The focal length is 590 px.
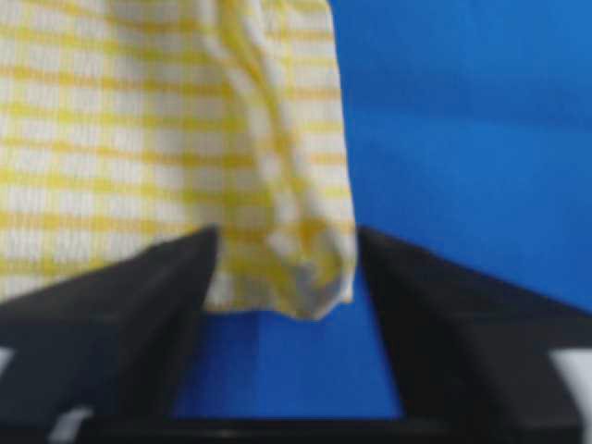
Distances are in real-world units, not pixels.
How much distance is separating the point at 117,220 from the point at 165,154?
0.028 m

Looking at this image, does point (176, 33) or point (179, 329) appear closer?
point (179, 329)

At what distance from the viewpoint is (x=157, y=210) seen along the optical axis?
0.610ft

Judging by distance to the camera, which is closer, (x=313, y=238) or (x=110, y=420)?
(x=110, y=420)

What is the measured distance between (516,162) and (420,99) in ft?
0.154

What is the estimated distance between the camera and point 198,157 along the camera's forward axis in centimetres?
19.5

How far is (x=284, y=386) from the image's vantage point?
191 mm

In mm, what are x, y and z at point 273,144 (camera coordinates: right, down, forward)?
(-4, -25, 200)

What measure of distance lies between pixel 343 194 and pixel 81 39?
104mm

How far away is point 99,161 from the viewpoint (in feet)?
0.612

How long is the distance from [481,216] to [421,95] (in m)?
0.054

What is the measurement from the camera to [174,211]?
187 mm

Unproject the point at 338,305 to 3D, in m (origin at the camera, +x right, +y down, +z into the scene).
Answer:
(0.018, 0.030, 0.203)

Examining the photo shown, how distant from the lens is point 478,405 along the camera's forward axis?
8.7cm

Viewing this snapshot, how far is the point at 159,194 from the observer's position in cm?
18.8

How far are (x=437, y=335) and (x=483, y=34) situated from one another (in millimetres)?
193

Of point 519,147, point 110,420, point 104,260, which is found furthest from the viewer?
point 519,147

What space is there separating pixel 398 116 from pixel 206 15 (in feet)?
0.268

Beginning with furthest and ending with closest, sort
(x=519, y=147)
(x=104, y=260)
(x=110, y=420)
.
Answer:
1. (x=519, y=147)
2. (x=104, y=260)
3. (x=110, y=420)

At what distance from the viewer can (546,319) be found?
0.301 ft

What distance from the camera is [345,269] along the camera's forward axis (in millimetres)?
189

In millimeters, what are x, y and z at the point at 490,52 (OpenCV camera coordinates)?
(88, -71, 251)

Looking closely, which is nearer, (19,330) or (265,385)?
(19,330)
